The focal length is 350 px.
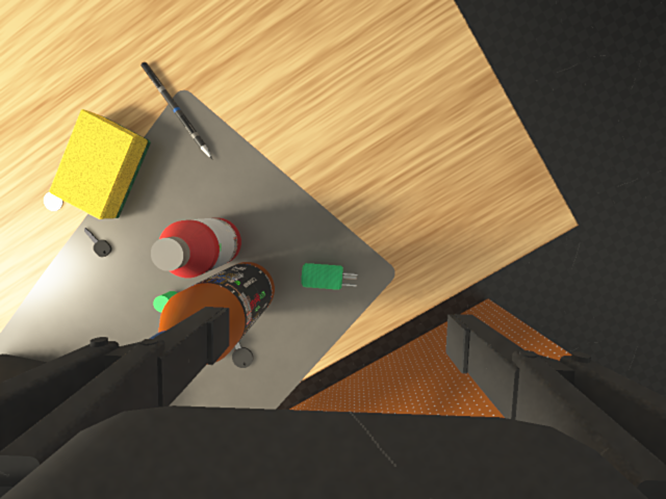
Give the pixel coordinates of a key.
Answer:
(241, 357)

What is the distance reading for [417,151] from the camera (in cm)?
40.7

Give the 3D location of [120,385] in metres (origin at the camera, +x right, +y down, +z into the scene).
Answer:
(-0.048, 0.031, 0.079)

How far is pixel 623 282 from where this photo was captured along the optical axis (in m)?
1.116

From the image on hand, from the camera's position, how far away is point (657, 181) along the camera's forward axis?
3.524 feet

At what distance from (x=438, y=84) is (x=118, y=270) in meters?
0.450

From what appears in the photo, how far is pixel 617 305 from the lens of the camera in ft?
3.694

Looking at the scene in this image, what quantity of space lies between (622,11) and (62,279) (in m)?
1.514

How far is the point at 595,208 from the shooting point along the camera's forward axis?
1.093m

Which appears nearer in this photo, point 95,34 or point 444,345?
point 95,34

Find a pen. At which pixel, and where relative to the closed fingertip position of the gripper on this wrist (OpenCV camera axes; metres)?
(175,107), offset (-0.186, -0.201, 0.254)

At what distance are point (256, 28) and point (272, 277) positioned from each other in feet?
0.950

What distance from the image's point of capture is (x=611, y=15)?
1025 mm

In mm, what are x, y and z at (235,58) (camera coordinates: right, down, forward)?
(-113, -221, 405)

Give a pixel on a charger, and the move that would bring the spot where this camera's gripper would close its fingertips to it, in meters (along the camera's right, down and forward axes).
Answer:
[325,277], offset (-0.011, -0.004, 0.249)

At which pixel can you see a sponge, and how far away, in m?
(99, 165), 0.396 m

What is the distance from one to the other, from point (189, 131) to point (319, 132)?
15.3 cm

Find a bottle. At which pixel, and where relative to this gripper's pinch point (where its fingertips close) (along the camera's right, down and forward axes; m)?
(225, 290), offset (-0.097, 0.001, 0.154)

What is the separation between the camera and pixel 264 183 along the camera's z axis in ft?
1.381

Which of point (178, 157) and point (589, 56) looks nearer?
point (178, 157)

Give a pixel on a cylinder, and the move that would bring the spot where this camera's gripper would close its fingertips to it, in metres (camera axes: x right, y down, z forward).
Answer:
[162, 300], offset (-0.206, 0.026, 0.265)

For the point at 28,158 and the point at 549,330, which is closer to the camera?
the point at 28,158

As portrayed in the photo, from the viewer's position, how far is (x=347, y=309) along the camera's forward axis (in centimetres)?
43.4
